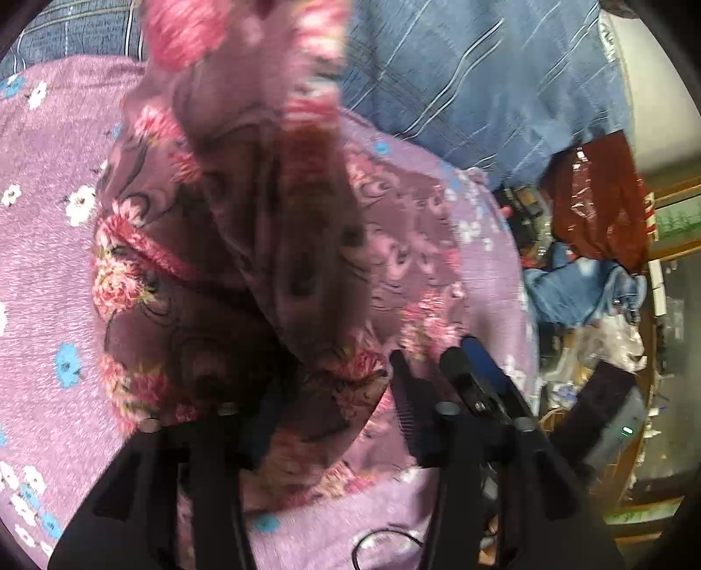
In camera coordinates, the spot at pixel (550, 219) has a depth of 0.355 meters.
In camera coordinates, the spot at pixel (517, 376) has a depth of 0.265 meters.
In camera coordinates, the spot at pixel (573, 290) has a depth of 0.346 meters.
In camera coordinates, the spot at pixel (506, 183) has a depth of 0.335 meters.
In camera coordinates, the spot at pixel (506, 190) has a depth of 0.352 meters.
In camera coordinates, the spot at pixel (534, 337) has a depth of 0.322 meters.
